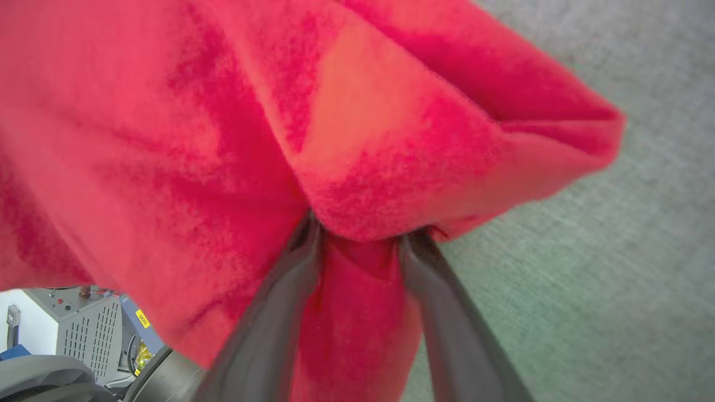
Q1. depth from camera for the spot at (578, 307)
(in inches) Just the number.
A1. 3.3

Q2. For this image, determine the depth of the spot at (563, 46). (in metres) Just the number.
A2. 0.068

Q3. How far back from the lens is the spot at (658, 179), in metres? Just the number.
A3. 0.069

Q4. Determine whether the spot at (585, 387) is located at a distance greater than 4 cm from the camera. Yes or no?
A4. yes

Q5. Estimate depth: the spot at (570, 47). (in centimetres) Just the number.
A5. 6.7

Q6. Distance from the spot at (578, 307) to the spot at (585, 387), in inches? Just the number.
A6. 1.3

